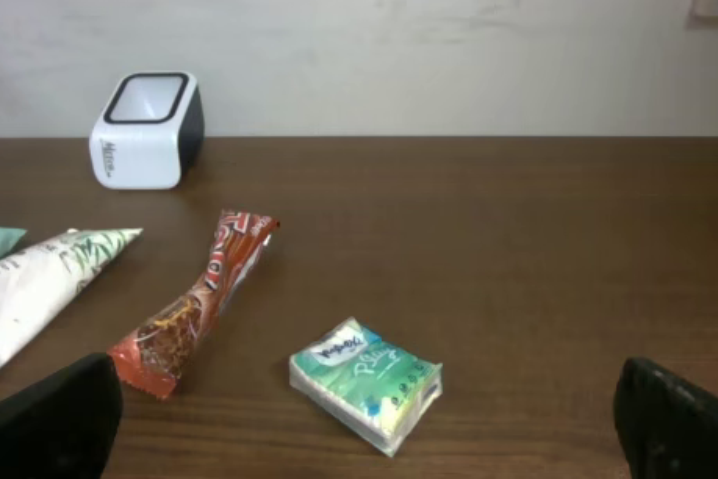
How wide does the hand have to open to take the teal packet at (363, 378)? Give it in centimeters. Answer in a sentence.
Answer:
From the image, the width of the teal packet at (363, 378) is estimated at 6.9 centimeters.
How far back from the lens is the snack at (152, 354)? Give it in centimeters. Answer in a sentence.
Answer:
The distance between the lens and the snack at (152, 354) is 30.5 centimeters.
